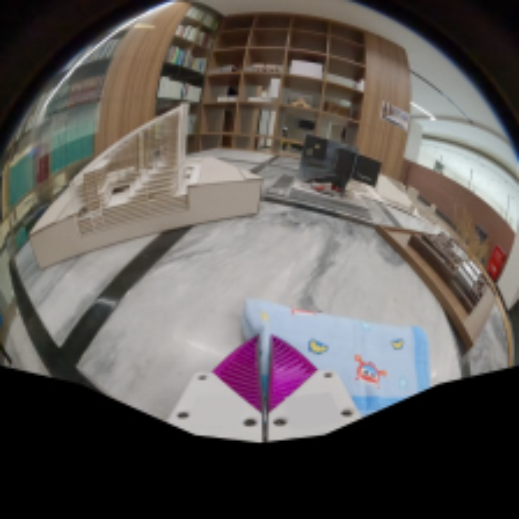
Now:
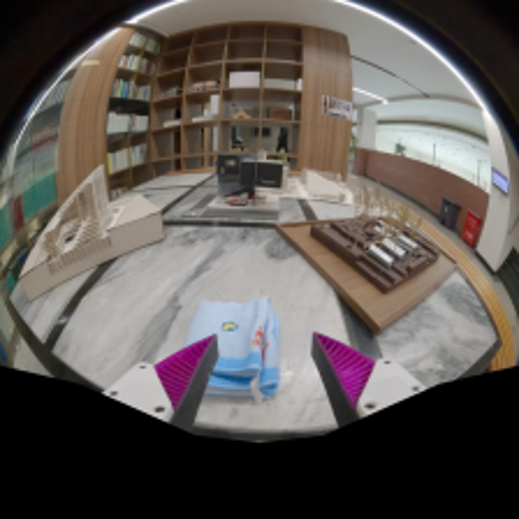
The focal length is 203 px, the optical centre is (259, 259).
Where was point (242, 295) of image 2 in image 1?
[380, 302]
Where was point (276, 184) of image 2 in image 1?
[371, 181]
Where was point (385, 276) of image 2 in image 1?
[470, 298]
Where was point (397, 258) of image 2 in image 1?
[474, 282]
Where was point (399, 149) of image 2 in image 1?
[438, 166]
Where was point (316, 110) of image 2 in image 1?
[375, 113]
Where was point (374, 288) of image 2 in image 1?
[463, 307]
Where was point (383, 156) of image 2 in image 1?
[424, 170]
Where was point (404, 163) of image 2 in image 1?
[444, 182]
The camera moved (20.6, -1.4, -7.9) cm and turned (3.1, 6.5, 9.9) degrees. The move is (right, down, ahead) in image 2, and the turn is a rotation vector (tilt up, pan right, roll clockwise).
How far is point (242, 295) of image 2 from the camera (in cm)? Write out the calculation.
In image 1: (380, 302)
Lens distortion: too large to triangulate
Depth ≈ 37.5 cm
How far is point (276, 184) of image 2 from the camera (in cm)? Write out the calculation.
In image 1: (371, 181)
Lens distortion: too large to triangulate
Depth ≈ 71.3 cm
